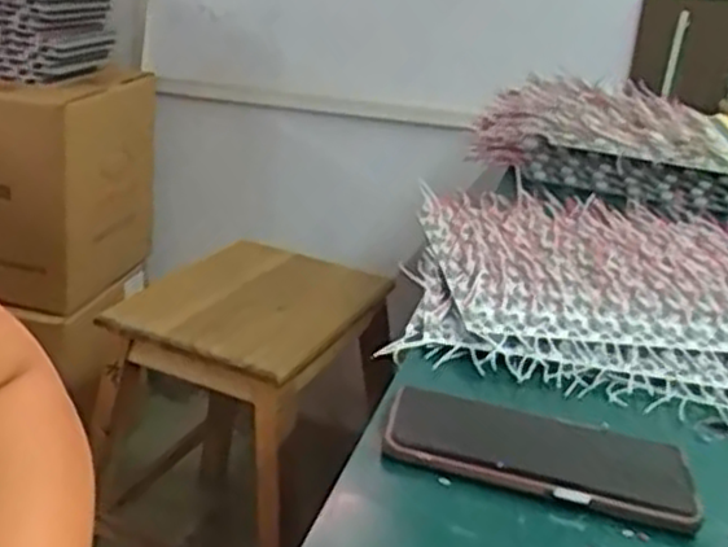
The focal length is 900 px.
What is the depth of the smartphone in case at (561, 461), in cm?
50.3
